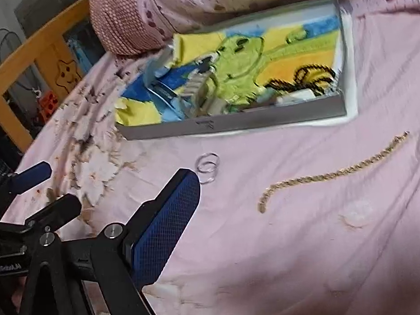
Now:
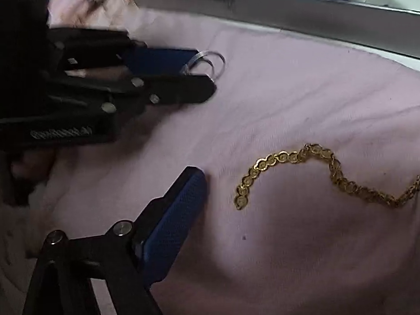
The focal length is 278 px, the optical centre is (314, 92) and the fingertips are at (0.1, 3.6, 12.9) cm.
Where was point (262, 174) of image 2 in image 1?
[269, 195]
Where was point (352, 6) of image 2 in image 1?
[277, 107]
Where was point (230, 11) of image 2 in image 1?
[209, 128]
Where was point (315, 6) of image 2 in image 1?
[260, 113]
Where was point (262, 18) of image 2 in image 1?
[231, 127]
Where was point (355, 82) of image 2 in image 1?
[292, 140]
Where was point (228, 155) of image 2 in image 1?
[247, 195]
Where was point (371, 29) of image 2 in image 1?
[290, 115]
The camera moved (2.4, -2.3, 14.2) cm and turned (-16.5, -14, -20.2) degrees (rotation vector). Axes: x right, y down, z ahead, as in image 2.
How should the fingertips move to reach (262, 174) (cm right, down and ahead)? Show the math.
In image 1: (269, 195)
Lens distortion: too large to triangulate
Depth by eye ≈ 11.8 cm
Right of the camera ≈ -2.3 cm
Down from the camera ≈ 3.7 cm
Offset = (right, down, depth) − fingertips = (-2.3, 3.7, 11.8) − (0.1, 3.6, 12.9) = (-2.4, 0.1, -1.1) cm
Would closing now pinch that exact spot? maybe
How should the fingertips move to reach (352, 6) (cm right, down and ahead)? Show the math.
In image 1: (277, 107)
Lens distortion: too large to triangulate
Depth by eye ≈ 13.6 cm
Right of the camera ≈ 1.9 cm
Down from the camera ≈ -4.4 cm
Offset = (right, down, depth) − fingertips = (1.9, -4.4, 13.6) − (0.1, 3.6, 12.9) = (1.8, -8.0, 0.7) cm
Would closing now pinch that exact spot? no
